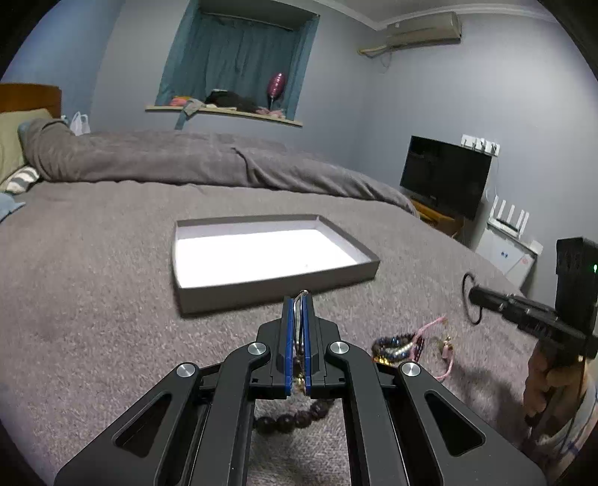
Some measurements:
Q: Which is nearest the camera out of the point at [162, 225] and the point at [120, 285]?
A: the point at [120, 285]
Q: Where in the image do you see the TV, and how far from the camera (in centimeters)?
A: [444, 176], 131.0 cm
Q: What distance is the point at [181, 254] from the camera at? Give it in centimeters.
A: 32.5 cm
Q: is the camera less than 120 cm away from the rolled grey duvet at [187, 161]
Write 1 for yes and 0 for no.
A: 1
